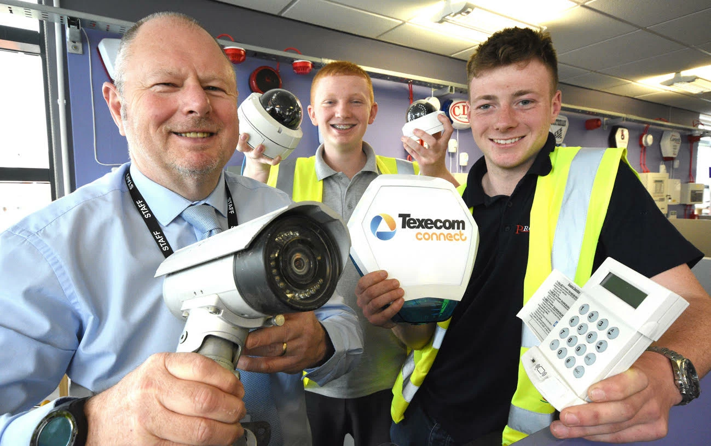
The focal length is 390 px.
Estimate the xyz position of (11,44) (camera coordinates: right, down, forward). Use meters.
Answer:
(-2.63, -1.36, 2.97)

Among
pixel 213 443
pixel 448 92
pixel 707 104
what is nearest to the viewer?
pixel 213 443

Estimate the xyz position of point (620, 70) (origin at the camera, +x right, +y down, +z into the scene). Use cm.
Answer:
(401, -231, 588)

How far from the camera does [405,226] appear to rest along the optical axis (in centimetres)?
113

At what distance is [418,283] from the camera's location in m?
1.12

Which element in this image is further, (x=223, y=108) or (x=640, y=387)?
(x=223, y=108)

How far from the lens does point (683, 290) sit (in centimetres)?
110

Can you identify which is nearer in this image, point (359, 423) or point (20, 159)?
point (359, 423)

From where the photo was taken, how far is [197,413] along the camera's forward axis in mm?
622

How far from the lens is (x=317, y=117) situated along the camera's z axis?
205cm

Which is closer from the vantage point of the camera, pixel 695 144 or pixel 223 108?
pixel 223 108

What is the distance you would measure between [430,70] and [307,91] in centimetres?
187

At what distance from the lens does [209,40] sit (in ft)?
3.61

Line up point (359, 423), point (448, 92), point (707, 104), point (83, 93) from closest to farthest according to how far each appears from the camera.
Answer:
point (359, 423) → point (83, 93) → point (448, 92) → point (707, 104)

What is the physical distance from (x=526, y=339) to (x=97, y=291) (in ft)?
3.92

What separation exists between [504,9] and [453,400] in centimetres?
381

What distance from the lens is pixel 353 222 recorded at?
115 cm

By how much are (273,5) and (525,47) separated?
2855mm

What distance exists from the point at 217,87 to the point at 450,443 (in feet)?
4.47

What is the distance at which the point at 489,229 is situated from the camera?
1439 millimetres

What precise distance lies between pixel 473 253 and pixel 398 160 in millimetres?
1212

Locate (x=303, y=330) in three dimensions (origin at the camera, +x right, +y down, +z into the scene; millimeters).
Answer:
(-128, 265, 956)

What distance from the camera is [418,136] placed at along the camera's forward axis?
1.84 meters
